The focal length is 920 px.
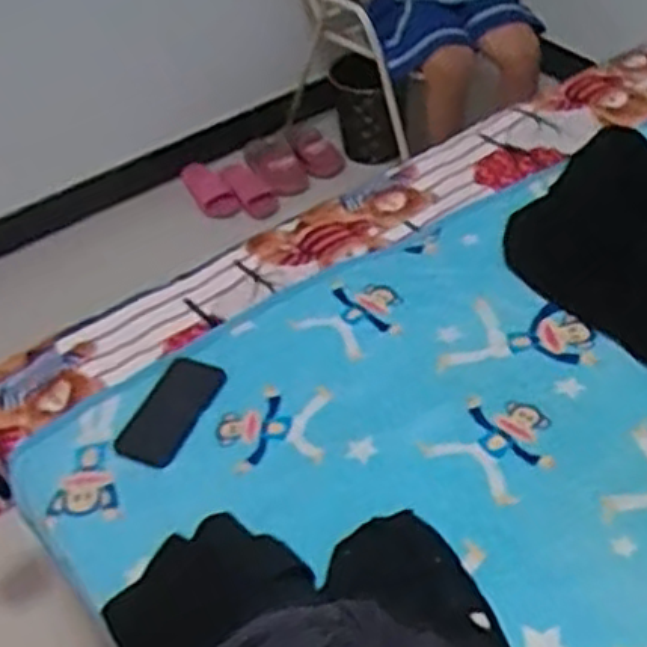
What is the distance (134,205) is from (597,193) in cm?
179.4

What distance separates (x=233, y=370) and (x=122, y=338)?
205 millimetres

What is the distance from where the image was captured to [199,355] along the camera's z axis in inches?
50.10

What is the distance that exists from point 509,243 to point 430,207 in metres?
0.18

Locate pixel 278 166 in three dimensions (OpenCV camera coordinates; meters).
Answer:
(-0.134, -0.468, 2.779)

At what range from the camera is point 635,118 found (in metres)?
1.59

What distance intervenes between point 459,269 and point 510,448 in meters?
0.36

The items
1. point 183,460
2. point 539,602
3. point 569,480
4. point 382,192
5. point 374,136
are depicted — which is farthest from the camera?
point 374,136

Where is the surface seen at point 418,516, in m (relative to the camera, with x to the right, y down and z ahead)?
(0.104, 0.212, 0.993)

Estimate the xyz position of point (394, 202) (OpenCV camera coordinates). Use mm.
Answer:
(118, -199, 1526)

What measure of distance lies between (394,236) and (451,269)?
0.445 ft

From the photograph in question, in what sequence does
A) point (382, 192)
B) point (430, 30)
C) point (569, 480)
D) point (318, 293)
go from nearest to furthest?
point (569, 480) → point (318, 293) → point (382, 192) → point (430, 30)

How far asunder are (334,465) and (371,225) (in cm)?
51.8

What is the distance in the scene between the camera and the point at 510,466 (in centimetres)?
106.3

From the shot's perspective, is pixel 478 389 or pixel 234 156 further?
pixel 234 156

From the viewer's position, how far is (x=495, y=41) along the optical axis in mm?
2198

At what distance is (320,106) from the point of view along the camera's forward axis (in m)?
2.84

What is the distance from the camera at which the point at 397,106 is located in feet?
8.11

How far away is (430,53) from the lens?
2.25m

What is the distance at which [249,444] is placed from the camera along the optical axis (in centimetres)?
115.7

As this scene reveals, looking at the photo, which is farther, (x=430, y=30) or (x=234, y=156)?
(x=234, y=156)

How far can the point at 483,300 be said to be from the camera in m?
1.29

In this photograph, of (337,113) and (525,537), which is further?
(337,113)
